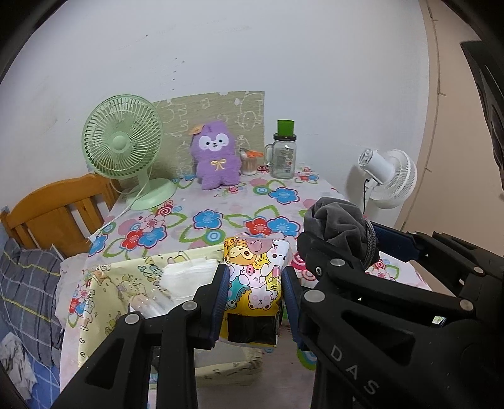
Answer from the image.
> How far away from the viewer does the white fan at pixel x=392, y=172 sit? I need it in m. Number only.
0.661
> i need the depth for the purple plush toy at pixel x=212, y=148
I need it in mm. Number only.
538
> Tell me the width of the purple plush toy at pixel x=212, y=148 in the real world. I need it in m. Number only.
0.125
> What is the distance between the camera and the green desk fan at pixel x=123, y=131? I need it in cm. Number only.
33.0
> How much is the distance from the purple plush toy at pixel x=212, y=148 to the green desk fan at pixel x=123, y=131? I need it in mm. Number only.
270
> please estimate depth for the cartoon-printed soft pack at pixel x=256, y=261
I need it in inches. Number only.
5.0
